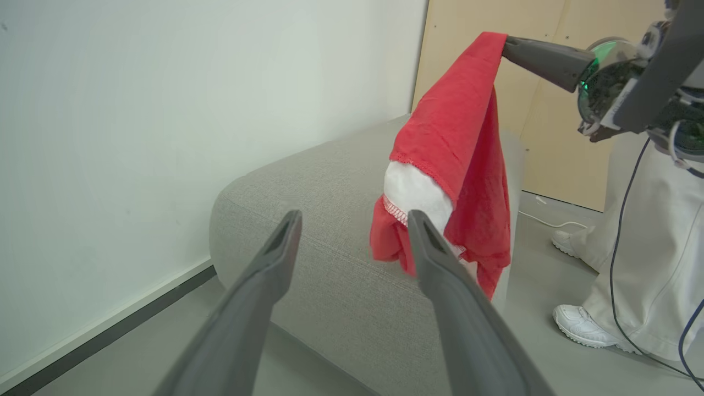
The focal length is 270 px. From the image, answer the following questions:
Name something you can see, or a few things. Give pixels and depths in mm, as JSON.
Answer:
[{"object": "wooden panel", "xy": [550, 110], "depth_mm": 1298}]

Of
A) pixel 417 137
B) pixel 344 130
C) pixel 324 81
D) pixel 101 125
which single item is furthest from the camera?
pixel 344 130

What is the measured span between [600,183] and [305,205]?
1.575 metres

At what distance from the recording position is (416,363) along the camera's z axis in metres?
0.368

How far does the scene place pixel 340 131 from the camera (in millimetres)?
1057

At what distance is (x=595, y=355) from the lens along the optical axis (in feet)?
2.099

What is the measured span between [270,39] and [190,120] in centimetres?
29.3

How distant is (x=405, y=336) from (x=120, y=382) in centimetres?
55.7

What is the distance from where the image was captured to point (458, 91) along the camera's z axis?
0.679 ft

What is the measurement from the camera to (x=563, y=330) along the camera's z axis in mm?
690

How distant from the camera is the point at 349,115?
1.079 m

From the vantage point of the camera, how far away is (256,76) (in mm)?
663

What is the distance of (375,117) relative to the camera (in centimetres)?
127.4

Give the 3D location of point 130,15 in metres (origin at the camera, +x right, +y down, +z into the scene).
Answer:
(-0.374, -0.325, 0.417)

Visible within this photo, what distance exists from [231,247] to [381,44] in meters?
1.051

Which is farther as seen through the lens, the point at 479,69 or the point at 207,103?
the point at 207,103

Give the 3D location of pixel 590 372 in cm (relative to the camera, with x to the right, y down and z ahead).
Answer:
(56.7, 39.0, 60.0)

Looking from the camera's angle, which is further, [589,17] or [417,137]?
[589,17]
